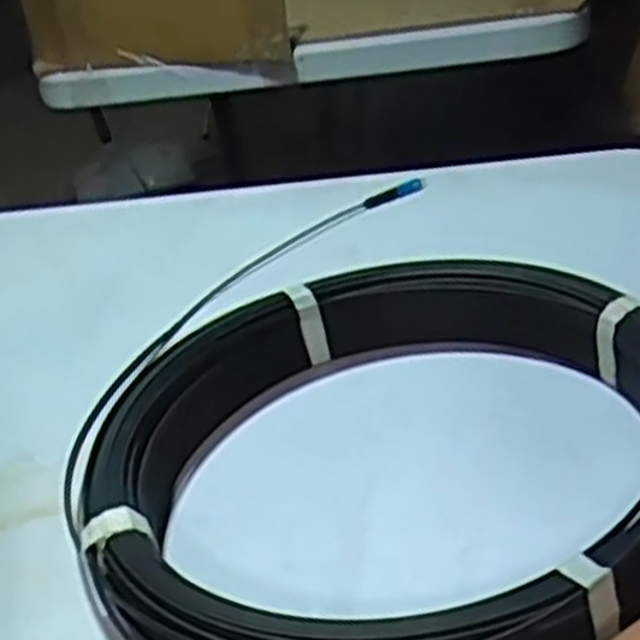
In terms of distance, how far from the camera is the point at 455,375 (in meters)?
0.554

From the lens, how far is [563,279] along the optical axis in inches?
20.37

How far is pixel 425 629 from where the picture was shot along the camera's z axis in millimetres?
332

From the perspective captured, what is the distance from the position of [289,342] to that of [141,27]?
75.7 cm

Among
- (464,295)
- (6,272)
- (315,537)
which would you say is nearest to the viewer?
(315,537)

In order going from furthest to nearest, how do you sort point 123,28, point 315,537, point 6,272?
point 123,28 > point 6,272 > point 315,537

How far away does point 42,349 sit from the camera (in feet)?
2.163

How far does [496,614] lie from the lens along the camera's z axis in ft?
1.091

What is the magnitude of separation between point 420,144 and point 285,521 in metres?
0.952

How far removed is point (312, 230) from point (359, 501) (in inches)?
12.56

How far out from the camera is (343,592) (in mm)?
422

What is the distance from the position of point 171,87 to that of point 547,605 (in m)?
0.958

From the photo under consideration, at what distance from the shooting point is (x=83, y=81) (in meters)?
1.166

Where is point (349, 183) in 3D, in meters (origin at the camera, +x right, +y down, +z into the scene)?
(0.025, -0.111, 0.792)

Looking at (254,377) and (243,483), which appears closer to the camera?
(243,483)

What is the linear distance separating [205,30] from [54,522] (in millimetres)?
795

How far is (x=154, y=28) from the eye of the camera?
3.916 ft

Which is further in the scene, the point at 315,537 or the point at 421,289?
the point at 421,289

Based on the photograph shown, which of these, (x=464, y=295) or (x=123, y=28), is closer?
(x=464, y=295)

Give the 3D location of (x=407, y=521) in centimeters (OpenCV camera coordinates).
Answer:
(4.2, 9.8, 45.0)

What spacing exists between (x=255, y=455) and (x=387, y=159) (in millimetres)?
933

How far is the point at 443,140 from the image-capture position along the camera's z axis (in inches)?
51.81

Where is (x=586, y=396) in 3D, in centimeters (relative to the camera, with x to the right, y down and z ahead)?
(14.8, 4.2, 51.4)
